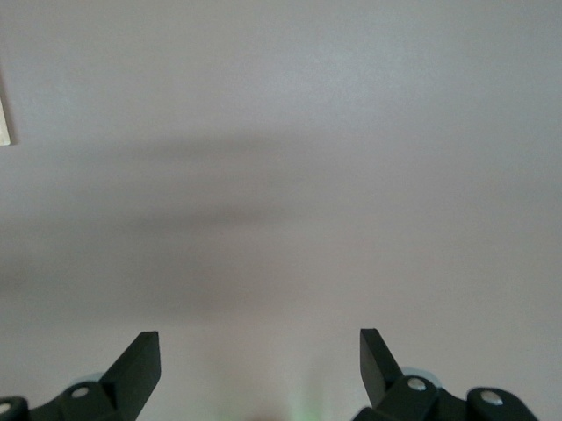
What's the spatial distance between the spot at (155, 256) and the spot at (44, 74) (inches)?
12.5 inches.
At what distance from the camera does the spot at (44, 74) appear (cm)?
49.4 centimeters.
